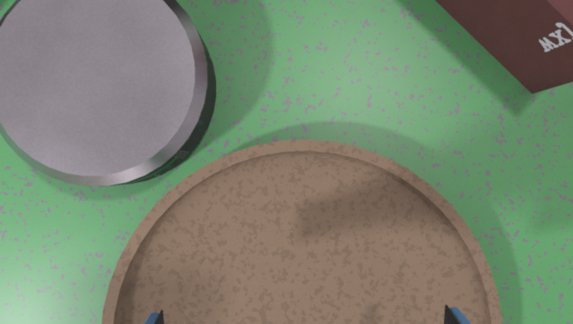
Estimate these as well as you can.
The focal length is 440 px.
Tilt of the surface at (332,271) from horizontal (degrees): 0 deg
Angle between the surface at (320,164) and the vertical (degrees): 58 deg
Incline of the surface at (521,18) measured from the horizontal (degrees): 90 deg
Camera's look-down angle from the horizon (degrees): 88 deg
